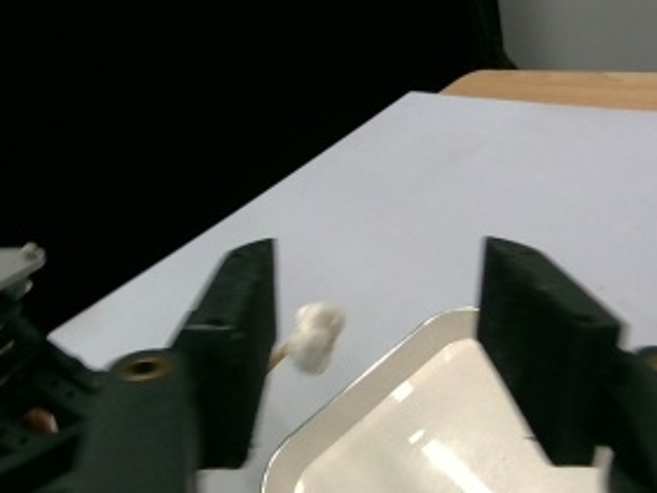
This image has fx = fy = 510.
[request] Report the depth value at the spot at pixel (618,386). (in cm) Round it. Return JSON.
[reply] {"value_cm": 7}
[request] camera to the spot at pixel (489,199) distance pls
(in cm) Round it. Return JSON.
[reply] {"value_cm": 38}
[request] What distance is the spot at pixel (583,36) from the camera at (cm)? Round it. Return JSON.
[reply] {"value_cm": 110}
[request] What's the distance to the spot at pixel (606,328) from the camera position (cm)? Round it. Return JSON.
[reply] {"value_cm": 7}
